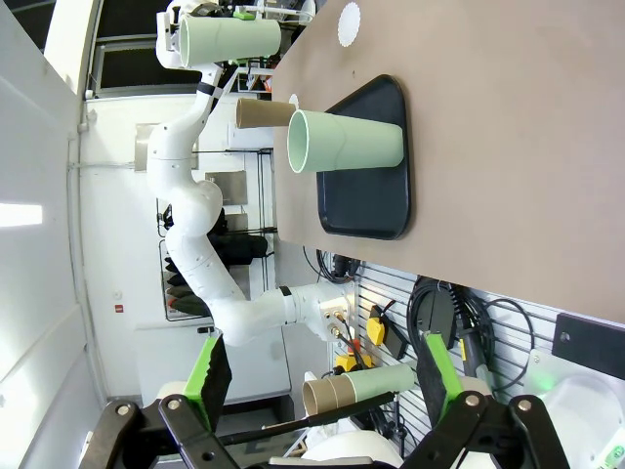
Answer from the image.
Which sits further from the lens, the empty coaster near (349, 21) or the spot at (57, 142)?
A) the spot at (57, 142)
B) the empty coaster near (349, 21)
A
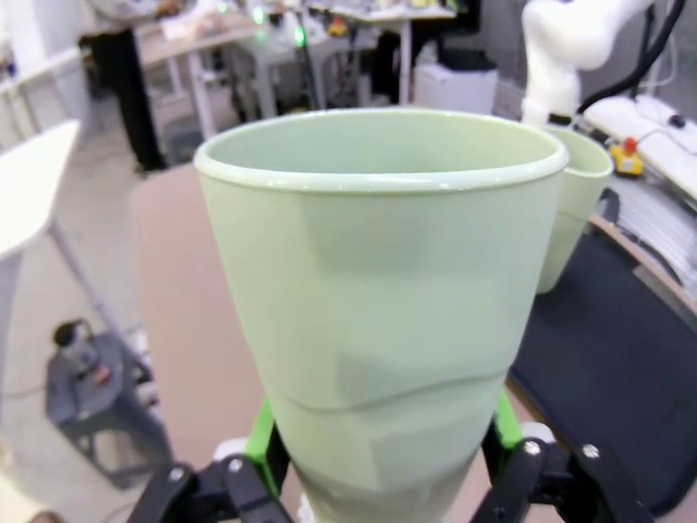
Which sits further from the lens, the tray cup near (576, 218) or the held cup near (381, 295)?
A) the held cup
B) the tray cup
B
